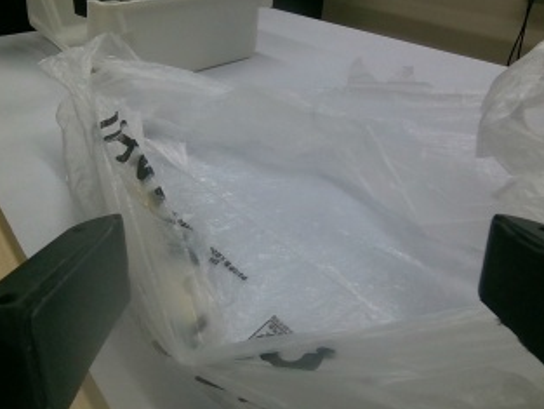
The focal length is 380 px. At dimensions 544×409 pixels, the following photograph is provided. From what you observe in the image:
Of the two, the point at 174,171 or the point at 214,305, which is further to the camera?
the point at 174,171

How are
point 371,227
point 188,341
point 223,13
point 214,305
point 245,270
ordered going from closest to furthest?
point 188,341
point 214,305
point 245,270
point 371,227
point 223,13

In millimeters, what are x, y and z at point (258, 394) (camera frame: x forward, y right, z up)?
(124, -5, -62)

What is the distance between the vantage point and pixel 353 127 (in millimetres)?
314

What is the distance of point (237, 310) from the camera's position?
175 mm

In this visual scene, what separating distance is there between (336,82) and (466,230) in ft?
0.767

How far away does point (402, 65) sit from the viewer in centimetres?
44.0

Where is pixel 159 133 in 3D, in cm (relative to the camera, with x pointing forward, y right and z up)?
(28.7, -8.6, 5.4)

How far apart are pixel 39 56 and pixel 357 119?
0.401 meters

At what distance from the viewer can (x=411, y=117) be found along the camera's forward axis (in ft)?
1.062

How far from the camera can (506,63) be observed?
1.295 metres

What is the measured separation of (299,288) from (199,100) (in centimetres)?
17.4

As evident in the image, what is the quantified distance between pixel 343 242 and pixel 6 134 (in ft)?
0.945

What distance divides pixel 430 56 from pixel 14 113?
1.505 feet

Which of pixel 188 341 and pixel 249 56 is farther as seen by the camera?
pixel 249 56

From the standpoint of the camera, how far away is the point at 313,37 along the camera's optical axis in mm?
524

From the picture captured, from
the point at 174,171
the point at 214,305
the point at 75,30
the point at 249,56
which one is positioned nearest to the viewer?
the point at 214,305

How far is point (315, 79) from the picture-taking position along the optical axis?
0.405 metres

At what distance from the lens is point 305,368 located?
0.120 m

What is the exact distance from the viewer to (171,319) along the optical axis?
0.135m

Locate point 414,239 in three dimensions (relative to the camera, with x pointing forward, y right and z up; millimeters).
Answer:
(214, 81, -20)

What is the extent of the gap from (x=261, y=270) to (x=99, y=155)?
0.100 metres

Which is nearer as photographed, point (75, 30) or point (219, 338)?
point (219, 338)
